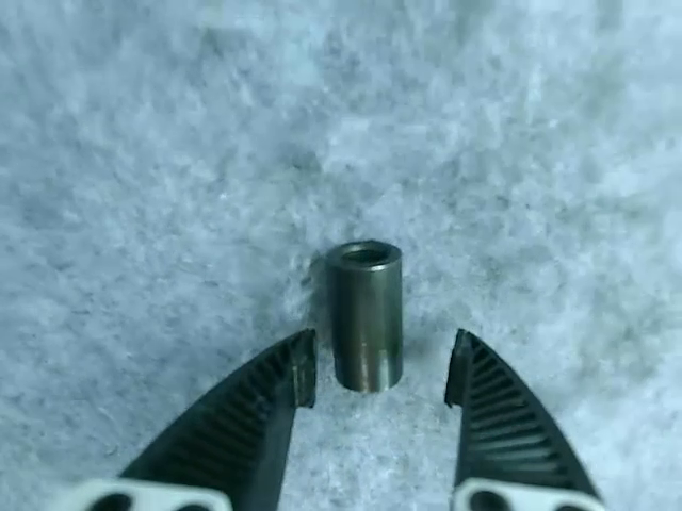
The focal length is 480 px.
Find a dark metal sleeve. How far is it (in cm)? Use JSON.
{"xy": [366, 313], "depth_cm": 11.0}
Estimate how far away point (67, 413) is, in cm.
14.1
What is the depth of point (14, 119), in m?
0.108
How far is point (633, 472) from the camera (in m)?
0.146
